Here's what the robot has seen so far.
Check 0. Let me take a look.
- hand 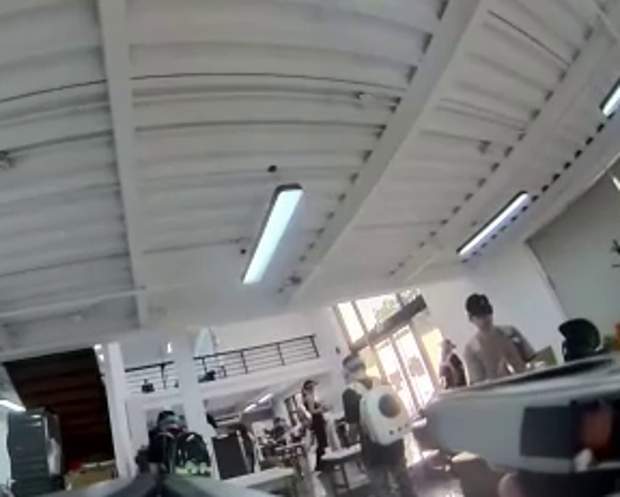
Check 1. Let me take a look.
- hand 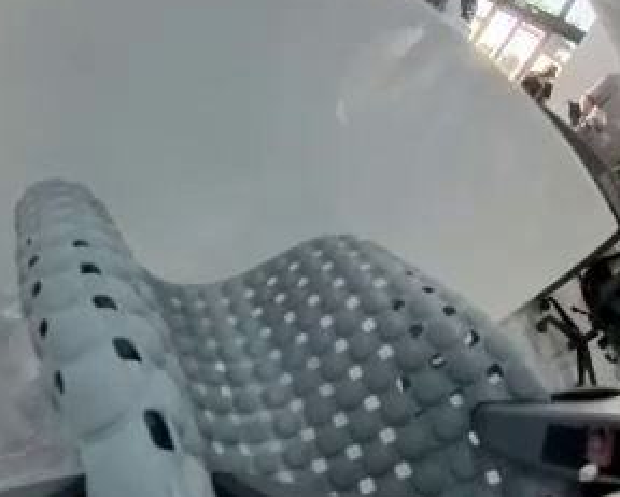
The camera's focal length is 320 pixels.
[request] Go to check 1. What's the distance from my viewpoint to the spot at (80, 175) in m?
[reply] 0.33
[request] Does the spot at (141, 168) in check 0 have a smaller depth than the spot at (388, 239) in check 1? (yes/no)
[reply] no
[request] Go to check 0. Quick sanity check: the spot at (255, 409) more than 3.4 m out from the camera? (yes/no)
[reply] yes
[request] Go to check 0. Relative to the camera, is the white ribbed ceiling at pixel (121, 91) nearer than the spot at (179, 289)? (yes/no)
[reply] yes
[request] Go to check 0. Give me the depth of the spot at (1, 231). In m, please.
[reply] 1.55
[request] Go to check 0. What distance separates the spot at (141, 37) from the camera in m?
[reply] 1.30
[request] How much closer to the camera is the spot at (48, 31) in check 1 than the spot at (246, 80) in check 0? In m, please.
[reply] 1.56
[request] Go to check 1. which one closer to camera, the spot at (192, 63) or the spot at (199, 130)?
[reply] spot at (192, 63)
